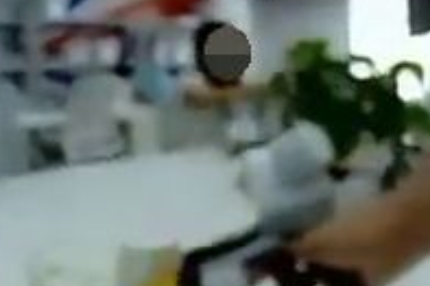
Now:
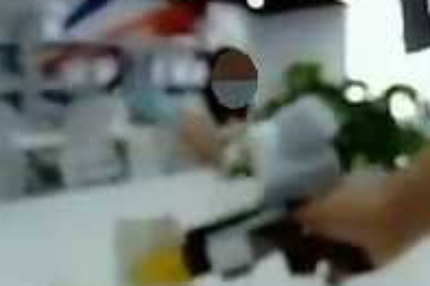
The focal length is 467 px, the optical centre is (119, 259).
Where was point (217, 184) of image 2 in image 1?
[217, 163]
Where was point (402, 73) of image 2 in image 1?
[408, 51]
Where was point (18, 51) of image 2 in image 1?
[21, 31]
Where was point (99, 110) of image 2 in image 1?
[102, 90]
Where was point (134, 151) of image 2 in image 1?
[136, 131]
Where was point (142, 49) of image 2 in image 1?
[146, 29]
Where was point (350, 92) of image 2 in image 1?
[355, 68]
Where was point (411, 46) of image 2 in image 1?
[416, 29]
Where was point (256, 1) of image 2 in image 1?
out of view
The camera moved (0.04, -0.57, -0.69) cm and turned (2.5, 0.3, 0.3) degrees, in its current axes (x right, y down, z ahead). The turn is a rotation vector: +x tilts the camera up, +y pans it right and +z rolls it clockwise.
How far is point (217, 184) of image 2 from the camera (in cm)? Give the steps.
Same point in image 1: (217, 163)
Lens distortion: small
Without the rotation = (217, 163) rotated by (-2.5, -0.3, -0.3) degrees = (213, 184)
Disparity in x = 213 − 217 = -4 px, too small to triangulate
Depth ≈ 121.8 cm
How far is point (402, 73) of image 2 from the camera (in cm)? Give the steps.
Same point in image 1: (408, 51)
Lens distortion: too large to triangulate
Depth ≈ 470.9 cm
